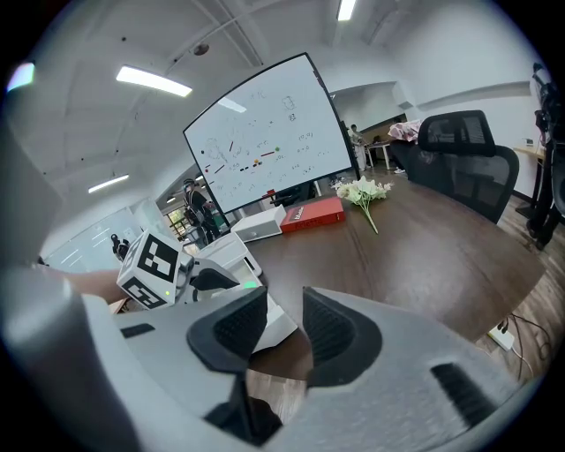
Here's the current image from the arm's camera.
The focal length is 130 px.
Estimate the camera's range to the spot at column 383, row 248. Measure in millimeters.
263
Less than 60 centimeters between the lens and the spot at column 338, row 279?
Yes.
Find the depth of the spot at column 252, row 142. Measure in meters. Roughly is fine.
0.89
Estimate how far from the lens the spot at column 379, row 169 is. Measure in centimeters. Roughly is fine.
343
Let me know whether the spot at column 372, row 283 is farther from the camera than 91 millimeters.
Yes.
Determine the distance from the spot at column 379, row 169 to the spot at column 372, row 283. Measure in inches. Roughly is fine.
182
